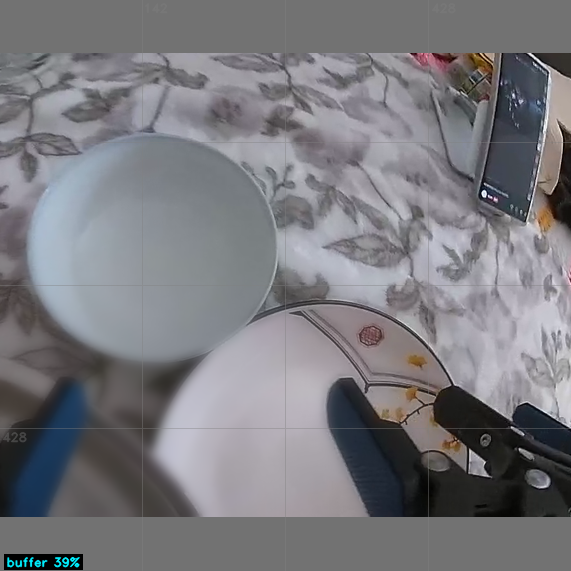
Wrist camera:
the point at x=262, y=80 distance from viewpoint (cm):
29
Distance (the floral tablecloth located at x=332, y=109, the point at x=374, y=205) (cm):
9
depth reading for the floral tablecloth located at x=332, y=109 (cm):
30
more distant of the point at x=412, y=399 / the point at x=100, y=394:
point at x=412, y=399
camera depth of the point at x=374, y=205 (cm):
27
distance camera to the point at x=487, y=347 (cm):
27
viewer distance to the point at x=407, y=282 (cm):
26
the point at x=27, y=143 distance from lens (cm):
21
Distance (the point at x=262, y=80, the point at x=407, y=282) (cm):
19
